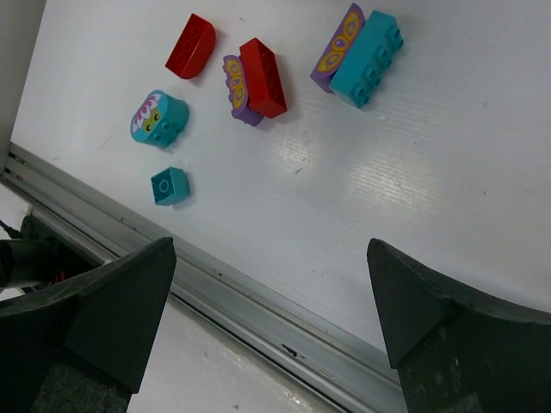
In a horizontally mirrored copy of this shot, the small teal brick at pixel (380,40) sits on which side of the lego at pixel (194,47), left or right? left
If this photo is mirrored horizontally, which side of the purple brick at pixel (236,82) will the small teal brick at pixel (380,40) be on, left or right? left
If the lego at pixel (194,47) is the target, is a leftward correction in the camera view the wrong move? no
